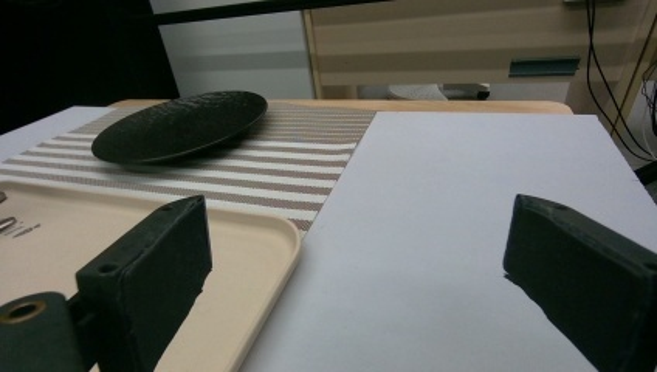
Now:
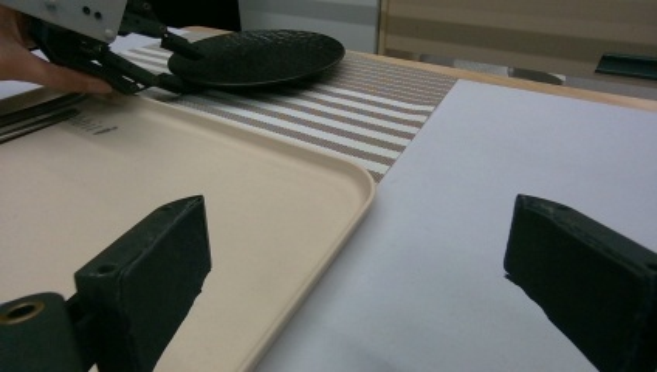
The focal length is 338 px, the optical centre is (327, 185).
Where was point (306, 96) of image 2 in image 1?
[235, 155]
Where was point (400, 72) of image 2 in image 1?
[324, 114]
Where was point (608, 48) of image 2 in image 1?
[514, 55]
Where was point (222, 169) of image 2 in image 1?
hidden
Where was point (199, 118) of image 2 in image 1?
[125, 199]
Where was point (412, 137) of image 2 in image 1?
[338, 177]
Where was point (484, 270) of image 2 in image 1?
[410, 298]
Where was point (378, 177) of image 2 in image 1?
[307, 225]
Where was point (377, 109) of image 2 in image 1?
[303, 155]
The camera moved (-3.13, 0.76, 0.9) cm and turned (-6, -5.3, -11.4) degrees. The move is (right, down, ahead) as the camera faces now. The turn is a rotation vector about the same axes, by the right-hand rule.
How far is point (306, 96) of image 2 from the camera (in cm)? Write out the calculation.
Match in image 1: (235, 155)
Lens distortion: small
With the camera's turn undone = (235, 155) rotated by (6, 5.3, 11.4) degrees = (278, 105)
Disparity in x = 278 - 306 = -28 px
Pixels from centre = 278 - 327 = -49 px
Depth = (focal length * move right - pixels from centre * move ahead) / disparity = (338 * (-3.13) - (-49) * 0.9) / (-28) = (-1057.94 - (-44.1)) / (-28) = -1013.84 / (-28) = 36.2 cm
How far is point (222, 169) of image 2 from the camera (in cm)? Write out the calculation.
Match in image 1: hidden, so can't triangulate
Depth by eye ~ 24.8 cm
